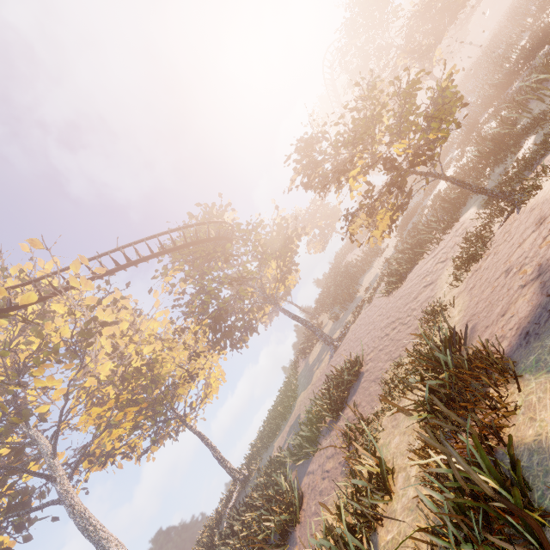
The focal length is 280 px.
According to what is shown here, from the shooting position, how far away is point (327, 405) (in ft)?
40.8

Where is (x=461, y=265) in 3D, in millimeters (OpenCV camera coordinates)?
(6686, -355, 9883)

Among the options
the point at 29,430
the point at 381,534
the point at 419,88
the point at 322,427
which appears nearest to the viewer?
the point at 381,534

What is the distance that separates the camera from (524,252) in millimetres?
6359

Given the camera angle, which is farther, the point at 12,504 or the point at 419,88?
the point at 12,504

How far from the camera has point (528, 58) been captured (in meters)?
19.0

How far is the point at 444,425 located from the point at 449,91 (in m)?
8.45

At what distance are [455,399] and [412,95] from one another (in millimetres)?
8241

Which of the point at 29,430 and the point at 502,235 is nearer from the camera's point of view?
the point at 502,235

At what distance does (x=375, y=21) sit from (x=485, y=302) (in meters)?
28.0

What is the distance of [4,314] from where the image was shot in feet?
54.4

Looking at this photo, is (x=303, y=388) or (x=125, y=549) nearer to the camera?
(x=125, y=549)

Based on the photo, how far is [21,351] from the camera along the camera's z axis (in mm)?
24672

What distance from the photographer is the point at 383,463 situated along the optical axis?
6.05 metres

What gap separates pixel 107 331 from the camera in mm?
23047

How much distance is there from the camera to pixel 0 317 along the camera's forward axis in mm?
15938

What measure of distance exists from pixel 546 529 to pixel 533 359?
2239 mm

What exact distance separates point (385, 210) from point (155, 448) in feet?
105

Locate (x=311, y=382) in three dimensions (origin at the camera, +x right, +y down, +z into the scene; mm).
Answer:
(3295, 9731, 24812)

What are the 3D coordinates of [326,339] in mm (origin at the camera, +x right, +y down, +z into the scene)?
(4558, 5688, 24109)

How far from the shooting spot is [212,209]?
27266 mm

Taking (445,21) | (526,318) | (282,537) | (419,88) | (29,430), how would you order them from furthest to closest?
(445,21)
(29,430)
(282,537)
(419,88)
(526,318)

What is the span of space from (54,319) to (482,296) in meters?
30.6
